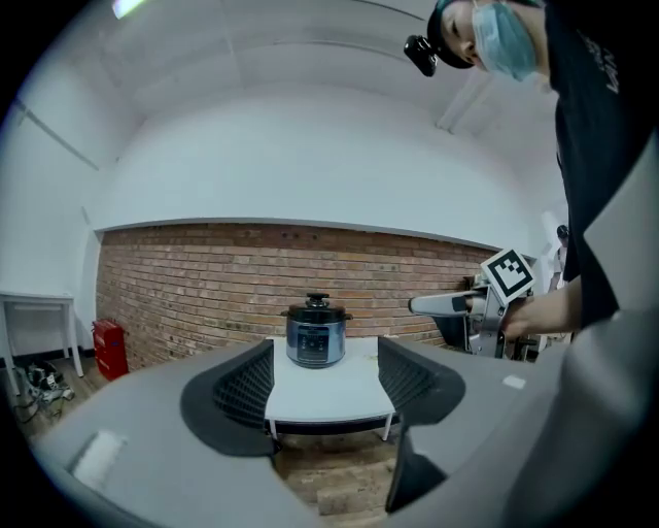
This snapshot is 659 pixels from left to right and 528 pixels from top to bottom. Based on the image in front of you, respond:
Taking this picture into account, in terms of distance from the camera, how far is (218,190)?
800 mm

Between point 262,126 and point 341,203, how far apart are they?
0.914 meters

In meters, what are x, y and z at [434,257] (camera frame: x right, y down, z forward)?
(0.810, -0.055, 1.066)

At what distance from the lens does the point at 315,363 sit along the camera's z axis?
0.496m

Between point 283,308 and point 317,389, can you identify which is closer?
point 317,389

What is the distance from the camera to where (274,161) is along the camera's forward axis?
86.7cm

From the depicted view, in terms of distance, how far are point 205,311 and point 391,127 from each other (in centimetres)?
203.0

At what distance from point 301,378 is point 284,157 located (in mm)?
1175

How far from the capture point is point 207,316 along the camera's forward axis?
2.673 ft

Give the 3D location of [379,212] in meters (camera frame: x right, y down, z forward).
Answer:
(0.308, -0.313, 0.895)

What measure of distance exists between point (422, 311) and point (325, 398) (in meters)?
0.352

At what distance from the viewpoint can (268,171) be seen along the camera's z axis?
2.793ft

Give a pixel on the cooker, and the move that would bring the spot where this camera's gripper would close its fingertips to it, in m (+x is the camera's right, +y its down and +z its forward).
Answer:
[316,332], offset (-0.050, 0.183, 0.402)

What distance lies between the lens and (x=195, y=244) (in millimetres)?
877

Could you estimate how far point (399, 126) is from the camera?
1.068m

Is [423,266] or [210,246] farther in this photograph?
[423,266]

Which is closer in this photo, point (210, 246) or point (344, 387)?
point (344, 387)

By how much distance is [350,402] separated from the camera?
321 mm
